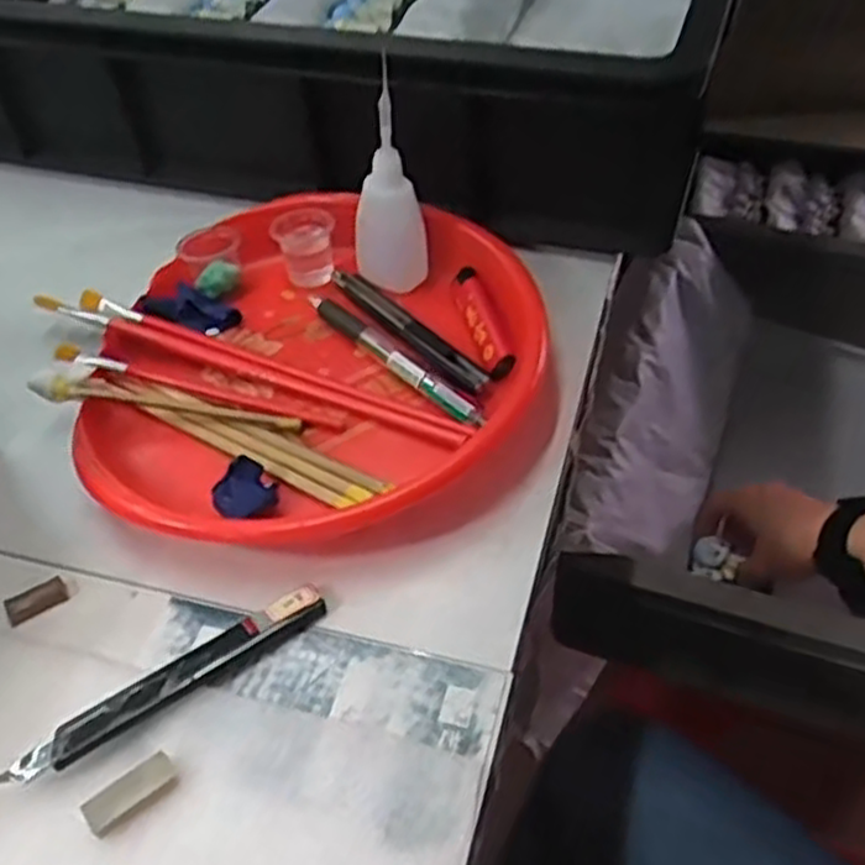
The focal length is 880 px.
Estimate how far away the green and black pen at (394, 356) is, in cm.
47.8
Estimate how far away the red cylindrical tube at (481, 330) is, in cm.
49.7
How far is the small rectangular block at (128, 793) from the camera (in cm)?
33.5
